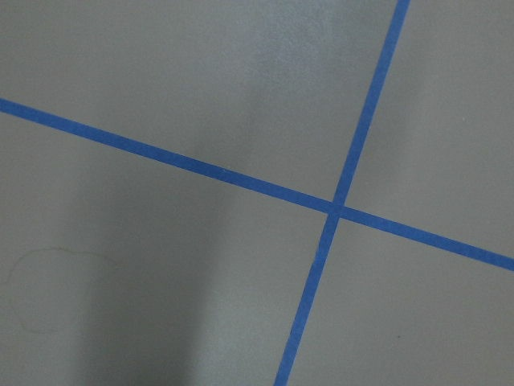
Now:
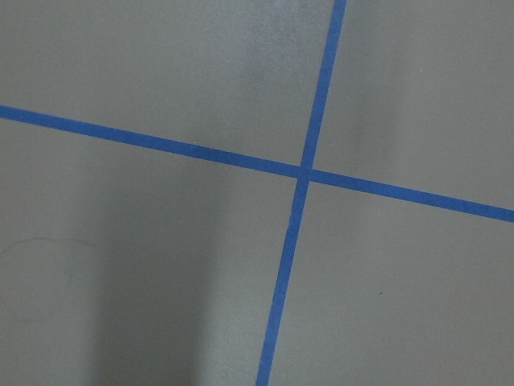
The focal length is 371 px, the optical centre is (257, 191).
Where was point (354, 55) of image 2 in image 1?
[398, 95]
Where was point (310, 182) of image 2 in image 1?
[340, 219]
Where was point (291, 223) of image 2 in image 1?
[316, 258]
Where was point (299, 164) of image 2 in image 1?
[331, 199]
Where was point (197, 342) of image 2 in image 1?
[210, 368]
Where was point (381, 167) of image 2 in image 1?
[412, 211]
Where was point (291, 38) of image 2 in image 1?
[337, 71]
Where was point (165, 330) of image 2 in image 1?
[178, 352]
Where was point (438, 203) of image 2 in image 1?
[466, 253]
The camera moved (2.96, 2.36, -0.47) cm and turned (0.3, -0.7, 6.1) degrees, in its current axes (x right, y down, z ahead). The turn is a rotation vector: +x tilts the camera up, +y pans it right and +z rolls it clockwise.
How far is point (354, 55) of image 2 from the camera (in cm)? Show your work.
Match in image 1: (398, 95)
Lens distortion: small
Without the rotation = (398, 95) rotated by (-0.3, 0.7, -6.1) degrees = (392, 82)
Disparity in x = 392 - 354 = 38 px
Pixels from centre = 392 - 257 = 135 px
Depth = (focal length · move right - pixels from centre · move ahead) / disparity = (371 · 2.96 - 135 · (-0.47)) / 38 = (1098.16 - (-63.45)) / 38 = 1161.61 / 38 = 30.6 cm
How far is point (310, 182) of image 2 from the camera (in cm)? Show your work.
Match in image 1: (340, 219)
Lens distortion: small
Without the rotation = (340, 219) rotated by (-0.3, 0.7, -6.1) degrees = (347, 212)
Disparity in x = 347 - 310 = 37 px
Pixels from centre = 347 - 257 = 90 px
Depth = (focal length · move right - pixels from centre · move ahead) / disparity = (371 · 2.96 - 90 · (-0.47)) / 37 = (1098.16 - (-42.3)) / 37 = 1140.46 / 37 = 30.8 cm
